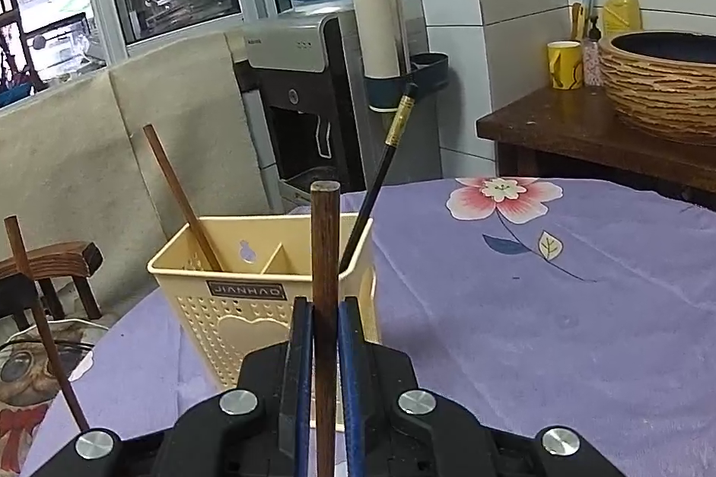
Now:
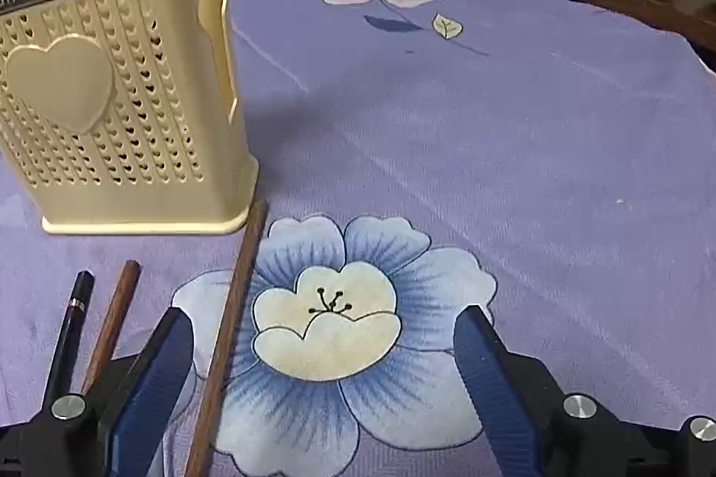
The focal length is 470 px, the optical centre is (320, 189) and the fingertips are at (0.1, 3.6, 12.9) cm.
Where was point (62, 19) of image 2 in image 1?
[265, 309]
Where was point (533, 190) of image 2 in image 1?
[581, 409]
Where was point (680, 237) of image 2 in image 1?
[685, 449]
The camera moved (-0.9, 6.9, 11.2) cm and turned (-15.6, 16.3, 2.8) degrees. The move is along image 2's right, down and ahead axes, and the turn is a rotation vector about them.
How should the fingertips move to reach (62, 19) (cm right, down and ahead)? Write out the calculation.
Same point in image 1: (265, 309)
Lens distortion: too large to triangulate
Depth ≈ 15.6 cm
Right of the camera ≈ -10.2 cm
Down from the camera ≈ -6.7 cm
From the fingertips = (right, down, depth) − fingertips = (-10.2, -6.7, 15.6) − (0.1, 3.6, 12.9) = (-10.3, -10.3, 2.7) cm
Is that point where the fingertips would close? no
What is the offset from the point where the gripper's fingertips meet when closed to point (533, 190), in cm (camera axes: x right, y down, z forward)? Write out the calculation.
Same point in image 1: (581, 409)
Lens distortion: too large to triangulate
Depth ≈ 24.1 cm
Right of the camera ≈ 11.8 cm
Down from the camera ≈ 0.0 cm
From the fingertips = (right, down, depth) − fingertips = (11.8, 0.0, 24.1) − (0.1, 3.6, 12.9) = (11.7, -3.6, 11.2) cm
Is that point where the fingertips would close? no
